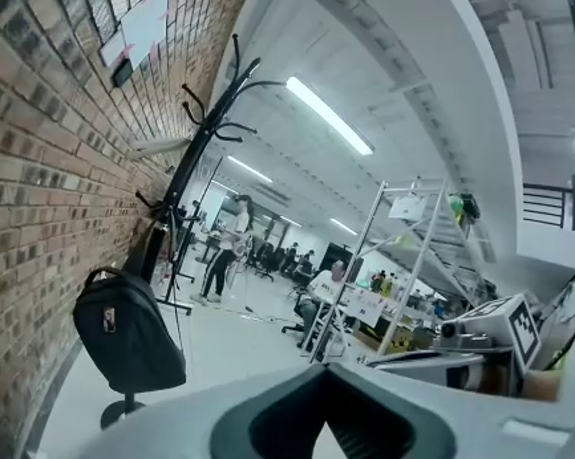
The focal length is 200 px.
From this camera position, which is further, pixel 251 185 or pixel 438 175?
pixel 251 185

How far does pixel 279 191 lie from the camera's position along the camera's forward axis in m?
4.868

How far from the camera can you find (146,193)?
6.073 ft

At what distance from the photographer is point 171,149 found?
660mm

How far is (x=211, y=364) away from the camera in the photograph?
137.6 cm

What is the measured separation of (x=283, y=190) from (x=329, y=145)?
6.218 feet

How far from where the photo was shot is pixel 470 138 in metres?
1.567

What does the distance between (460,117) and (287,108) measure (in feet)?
7.157

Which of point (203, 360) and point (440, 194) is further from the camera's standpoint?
point (203, 360)

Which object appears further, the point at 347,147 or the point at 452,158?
the point at 347,147

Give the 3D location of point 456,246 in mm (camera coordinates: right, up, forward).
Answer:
(1815, -107, 1714)

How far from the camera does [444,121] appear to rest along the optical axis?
1635mm

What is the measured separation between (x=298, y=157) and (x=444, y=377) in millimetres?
4364

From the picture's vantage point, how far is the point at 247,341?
196.8 cm

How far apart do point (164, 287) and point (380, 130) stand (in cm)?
328.2

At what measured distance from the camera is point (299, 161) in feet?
14.070

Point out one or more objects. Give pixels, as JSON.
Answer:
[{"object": "backpack", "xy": [126, 330]}]

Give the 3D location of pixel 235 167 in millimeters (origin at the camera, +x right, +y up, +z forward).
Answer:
(-1252, 1493, 4919)
